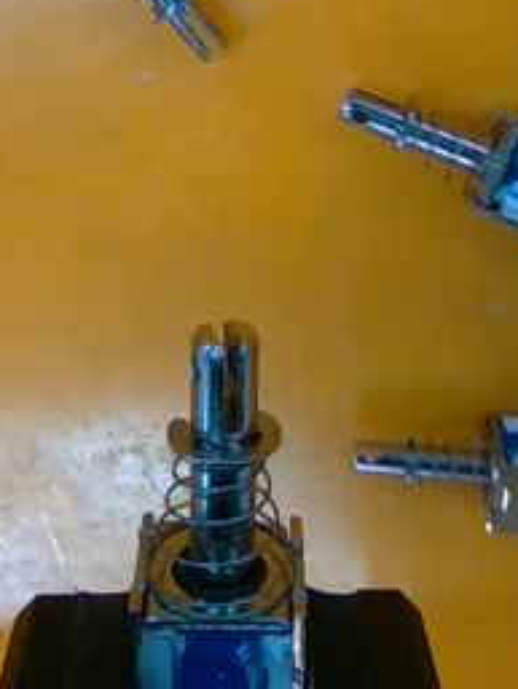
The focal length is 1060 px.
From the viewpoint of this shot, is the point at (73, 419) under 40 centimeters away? yes
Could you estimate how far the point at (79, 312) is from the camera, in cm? Depth: 18.5 centimeters.
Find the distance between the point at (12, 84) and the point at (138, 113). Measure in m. Straight line: 0.021 meters.
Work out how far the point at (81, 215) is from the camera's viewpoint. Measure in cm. 17.5 centimeters from the camera.
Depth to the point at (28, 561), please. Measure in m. About 0.212 meters from the camera.
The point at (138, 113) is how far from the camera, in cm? Its depth is about 16.6 centimeters.
